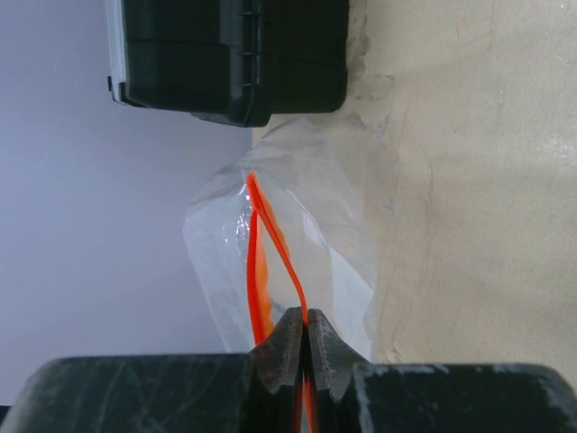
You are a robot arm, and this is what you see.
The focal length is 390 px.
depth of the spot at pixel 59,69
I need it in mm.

547 mm

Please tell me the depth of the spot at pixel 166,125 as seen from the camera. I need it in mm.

615 mm

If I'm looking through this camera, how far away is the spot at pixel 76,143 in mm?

567 mm

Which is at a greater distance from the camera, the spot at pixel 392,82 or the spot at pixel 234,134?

The spot at pixel 234,134

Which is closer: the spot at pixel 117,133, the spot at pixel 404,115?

The spot at pixel 404,115

